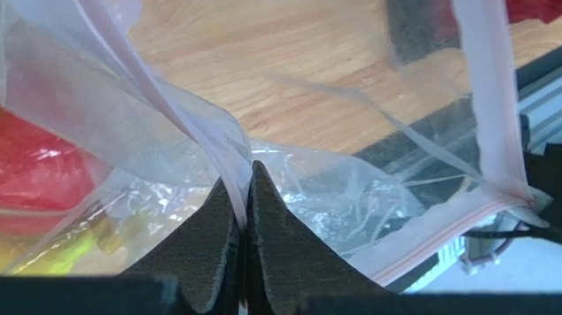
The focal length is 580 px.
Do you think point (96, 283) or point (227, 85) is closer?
point (96, 283)

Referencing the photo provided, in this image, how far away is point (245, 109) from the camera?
41.3cm

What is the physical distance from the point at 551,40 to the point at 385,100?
307mm

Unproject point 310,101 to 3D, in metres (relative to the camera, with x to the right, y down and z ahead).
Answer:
(0.023, -0.045, 0.454)

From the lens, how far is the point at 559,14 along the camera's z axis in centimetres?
62.2

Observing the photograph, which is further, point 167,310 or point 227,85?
point 227,85

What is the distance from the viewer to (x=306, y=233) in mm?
101

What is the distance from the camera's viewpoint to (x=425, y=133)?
0.549m

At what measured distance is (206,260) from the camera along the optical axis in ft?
0.283

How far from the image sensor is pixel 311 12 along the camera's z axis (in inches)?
17.17

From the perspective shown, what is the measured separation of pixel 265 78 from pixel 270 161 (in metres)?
0.064

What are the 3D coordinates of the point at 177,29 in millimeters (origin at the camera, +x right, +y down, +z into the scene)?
(-67, -83, 365)

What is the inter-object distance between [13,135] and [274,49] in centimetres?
21.0

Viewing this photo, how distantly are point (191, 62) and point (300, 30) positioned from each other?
0.327 feet

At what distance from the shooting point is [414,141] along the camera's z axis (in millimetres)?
543

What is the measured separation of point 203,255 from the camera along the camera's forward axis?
8.9cm
